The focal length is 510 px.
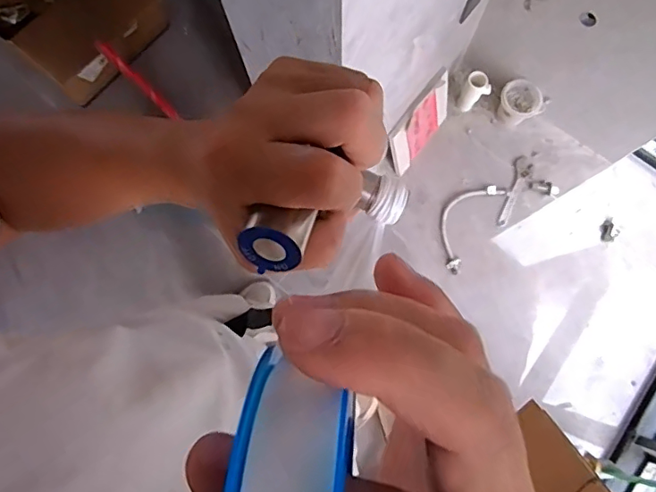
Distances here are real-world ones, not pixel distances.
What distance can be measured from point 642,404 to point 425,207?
32.36 inches

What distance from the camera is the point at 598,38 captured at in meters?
1.220

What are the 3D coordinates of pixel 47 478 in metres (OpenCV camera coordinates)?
(-0.117, 0.096, 0.238)

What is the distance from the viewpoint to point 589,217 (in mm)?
1576

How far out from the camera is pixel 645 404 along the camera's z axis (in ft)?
4.740

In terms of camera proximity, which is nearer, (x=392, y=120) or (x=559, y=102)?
(x=392, y=120)

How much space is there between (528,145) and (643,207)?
413mm

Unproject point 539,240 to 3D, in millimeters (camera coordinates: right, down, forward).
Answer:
(690, -21, 1629)

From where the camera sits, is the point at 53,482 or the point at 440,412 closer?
the point at 440,412

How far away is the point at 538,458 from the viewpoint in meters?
1.098

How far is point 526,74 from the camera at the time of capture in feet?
4.887

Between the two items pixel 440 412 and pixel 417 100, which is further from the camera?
pixel 417 100

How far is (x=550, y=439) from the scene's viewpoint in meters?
1.104

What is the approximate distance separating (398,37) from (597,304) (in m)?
1.192

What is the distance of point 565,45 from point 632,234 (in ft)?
2.142

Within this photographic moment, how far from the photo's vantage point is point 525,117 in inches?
59.83

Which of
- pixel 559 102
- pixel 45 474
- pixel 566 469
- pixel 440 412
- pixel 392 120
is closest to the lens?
pixel 440 412

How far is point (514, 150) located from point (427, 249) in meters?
0.433

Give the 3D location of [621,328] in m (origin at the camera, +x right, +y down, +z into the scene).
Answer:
(0.885, 0.242, 1.518)

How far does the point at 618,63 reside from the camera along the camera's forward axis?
1.232 meters

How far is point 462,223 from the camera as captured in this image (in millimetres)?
1559

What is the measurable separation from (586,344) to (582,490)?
660mm

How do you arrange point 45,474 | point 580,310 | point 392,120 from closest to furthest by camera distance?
point 45,474, point 392,120, point 580,310
